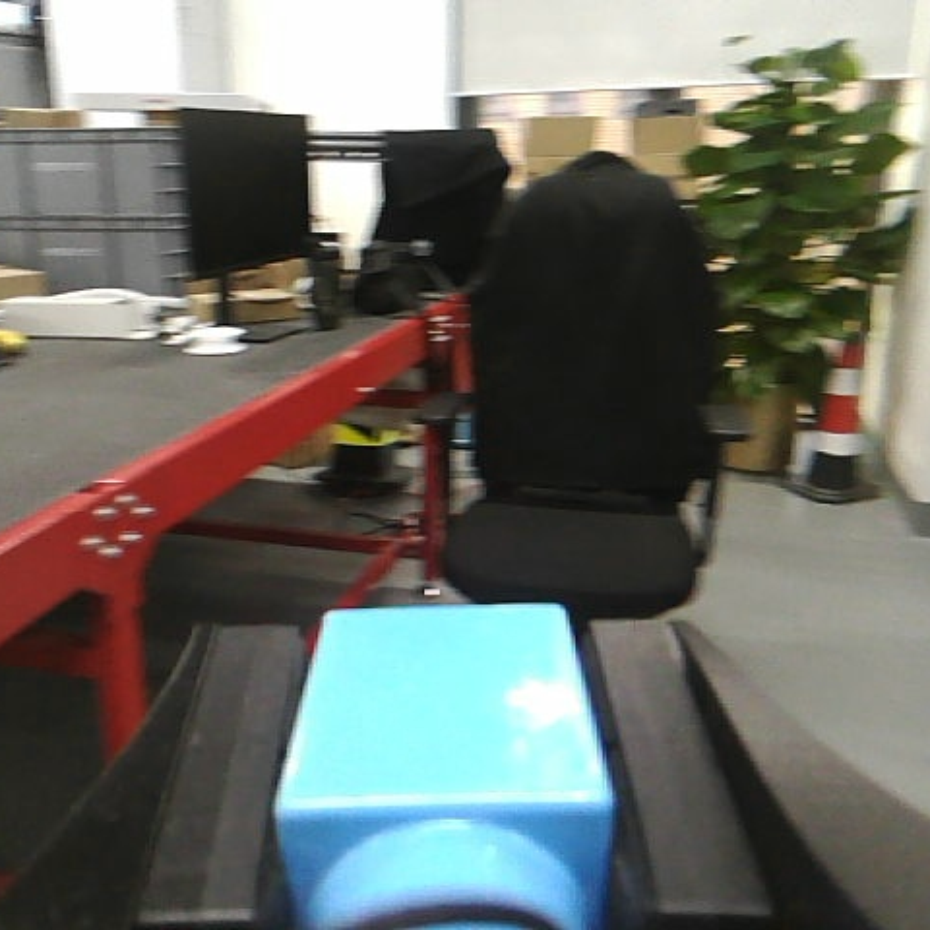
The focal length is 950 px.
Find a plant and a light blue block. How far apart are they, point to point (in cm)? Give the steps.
Plant: at (797, 212), depth ≈ 306.3 cm
Light blue block: at (446, 746), depth ≈ 8.6 cm
Offset in the image plane ≈ 134.0 cm
Depth offset = 306.3 - 8.6 = 297.7 cm
Total distance = √(offset in the image plane² + depth offset²) = √(134.0² + 297.7²) = 326.5 cm
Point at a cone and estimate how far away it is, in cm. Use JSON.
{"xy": [837, 419], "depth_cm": 309.3}
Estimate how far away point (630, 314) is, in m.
2.00
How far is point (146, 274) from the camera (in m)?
2.40
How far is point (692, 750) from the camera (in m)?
0.09
